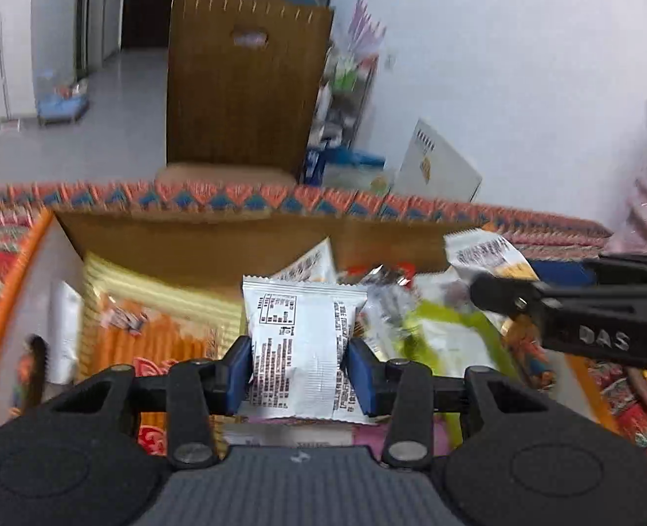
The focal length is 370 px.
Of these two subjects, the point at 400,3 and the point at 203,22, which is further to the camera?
the point at 400,3

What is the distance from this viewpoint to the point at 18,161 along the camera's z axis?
4.716ft

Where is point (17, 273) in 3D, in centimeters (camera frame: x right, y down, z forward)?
(-15.4, 0.6, 13.9)

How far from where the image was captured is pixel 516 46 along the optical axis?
75.7cm

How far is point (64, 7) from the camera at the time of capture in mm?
1658

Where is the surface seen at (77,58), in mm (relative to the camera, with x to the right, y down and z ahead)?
(-2040, -1713, 2206)

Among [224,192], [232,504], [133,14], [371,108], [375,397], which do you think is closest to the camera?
[232,504]

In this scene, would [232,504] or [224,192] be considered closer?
[232,504]

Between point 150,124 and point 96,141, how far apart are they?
375 mm

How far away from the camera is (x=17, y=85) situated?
4.917 feet

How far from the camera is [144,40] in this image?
3.216 meters

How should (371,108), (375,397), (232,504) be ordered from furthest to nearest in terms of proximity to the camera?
(371,108), (375,397), (232,504)

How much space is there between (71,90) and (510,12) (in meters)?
2.570

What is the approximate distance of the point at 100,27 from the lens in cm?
250.0

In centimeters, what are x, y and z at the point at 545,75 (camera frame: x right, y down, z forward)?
(54.7, -44.7, 68.8)

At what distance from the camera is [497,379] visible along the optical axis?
87 millimetres

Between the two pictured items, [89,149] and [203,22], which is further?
[89,149]

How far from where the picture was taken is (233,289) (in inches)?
10.01

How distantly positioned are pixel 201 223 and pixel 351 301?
118 mm

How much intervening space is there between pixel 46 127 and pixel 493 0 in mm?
2461

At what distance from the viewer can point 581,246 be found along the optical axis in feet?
1.496

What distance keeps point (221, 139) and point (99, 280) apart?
2.479 feet

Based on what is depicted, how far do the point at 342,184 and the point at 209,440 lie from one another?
54.43 inches
